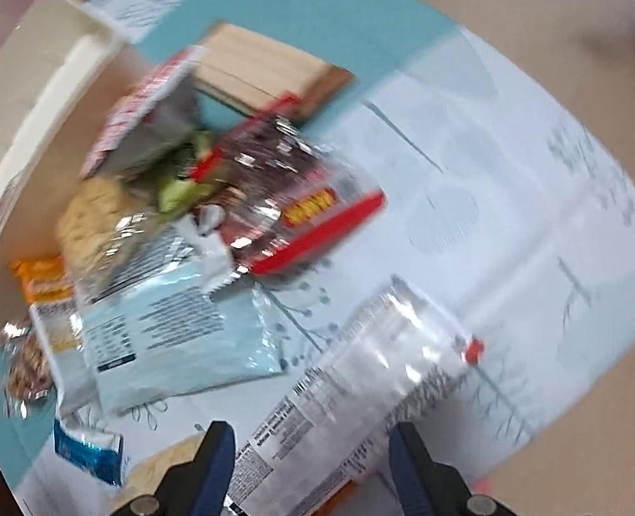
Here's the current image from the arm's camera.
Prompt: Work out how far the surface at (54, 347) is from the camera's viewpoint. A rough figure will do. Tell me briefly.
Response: About 0.23 m from the camera.

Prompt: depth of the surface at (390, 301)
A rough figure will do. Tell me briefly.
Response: I'd estimate 0.18 m.

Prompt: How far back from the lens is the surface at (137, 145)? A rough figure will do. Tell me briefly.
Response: About 0.20 m.

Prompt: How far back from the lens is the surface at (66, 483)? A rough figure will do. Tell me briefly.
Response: It's about 0.27 m away.

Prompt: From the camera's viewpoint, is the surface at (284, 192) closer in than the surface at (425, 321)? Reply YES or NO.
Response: NO

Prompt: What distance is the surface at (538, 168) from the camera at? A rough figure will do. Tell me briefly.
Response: Roughly 0.20 m.

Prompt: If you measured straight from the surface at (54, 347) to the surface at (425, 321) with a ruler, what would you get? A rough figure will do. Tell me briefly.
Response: 0.25 m or so.

